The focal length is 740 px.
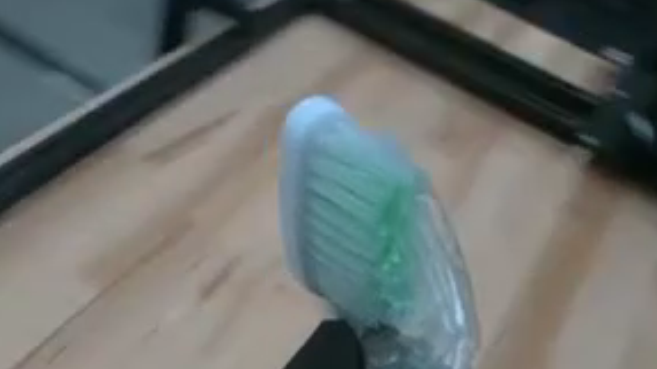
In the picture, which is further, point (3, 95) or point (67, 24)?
point (67, 24)

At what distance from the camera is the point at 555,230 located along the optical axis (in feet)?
2.049

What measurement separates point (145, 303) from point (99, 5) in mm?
1932

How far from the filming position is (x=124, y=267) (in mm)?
491

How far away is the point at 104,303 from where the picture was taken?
467mm

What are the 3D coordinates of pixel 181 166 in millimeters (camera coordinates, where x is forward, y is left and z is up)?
(577, 115, 14)

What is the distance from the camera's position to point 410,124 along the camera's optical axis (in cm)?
68.8

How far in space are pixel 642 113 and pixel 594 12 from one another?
1945 mm

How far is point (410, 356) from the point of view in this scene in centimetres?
9.0

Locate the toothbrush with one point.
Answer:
(381, 264)

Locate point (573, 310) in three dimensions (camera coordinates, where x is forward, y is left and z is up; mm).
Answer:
(561, -183, -95)

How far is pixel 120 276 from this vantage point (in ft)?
1.592

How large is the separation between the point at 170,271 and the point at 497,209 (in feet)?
0.926

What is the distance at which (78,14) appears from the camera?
216.1 centimetres

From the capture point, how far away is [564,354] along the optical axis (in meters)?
0.526

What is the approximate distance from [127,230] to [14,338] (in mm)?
112

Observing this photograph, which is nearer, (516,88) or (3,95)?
(516,88)

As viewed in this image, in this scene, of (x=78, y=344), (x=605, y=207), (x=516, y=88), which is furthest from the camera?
(x=516, y=88)
